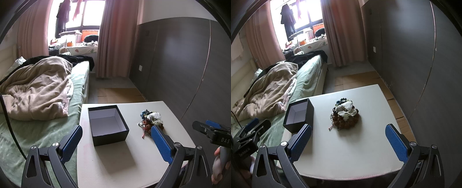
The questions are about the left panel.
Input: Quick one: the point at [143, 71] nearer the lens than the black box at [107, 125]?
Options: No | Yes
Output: No
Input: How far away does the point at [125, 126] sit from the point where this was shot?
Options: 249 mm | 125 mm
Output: 249 mm
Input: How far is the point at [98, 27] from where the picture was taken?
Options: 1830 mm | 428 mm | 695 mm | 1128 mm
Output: 1830 mm
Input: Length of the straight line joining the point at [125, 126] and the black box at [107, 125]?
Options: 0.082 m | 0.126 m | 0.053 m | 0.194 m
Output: 0.082 m
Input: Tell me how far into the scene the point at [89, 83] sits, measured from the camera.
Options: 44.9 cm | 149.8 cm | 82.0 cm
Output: 149.8 cm
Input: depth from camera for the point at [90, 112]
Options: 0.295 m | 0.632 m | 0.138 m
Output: 0.295 m
